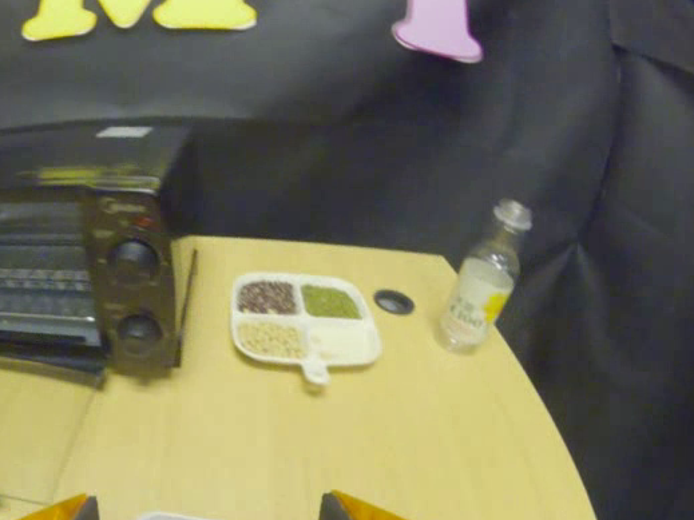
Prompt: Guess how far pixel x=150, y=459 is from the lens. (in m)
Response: 0.273 metres

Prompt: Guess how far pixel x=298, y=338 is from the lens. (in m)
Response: 0.431 metres

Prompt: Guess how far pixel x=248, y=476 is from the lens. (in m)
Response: 0.286 metres

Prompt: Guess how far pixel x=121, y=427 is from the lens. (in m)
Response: 0.293 metres

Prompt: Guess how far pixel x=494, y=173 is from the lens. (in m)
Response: 0.782 metres

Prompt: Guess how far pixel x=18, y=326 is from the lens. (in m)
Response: 0.310 metres

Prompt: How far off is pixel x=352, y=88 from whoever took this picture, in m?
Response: 0.657 metres

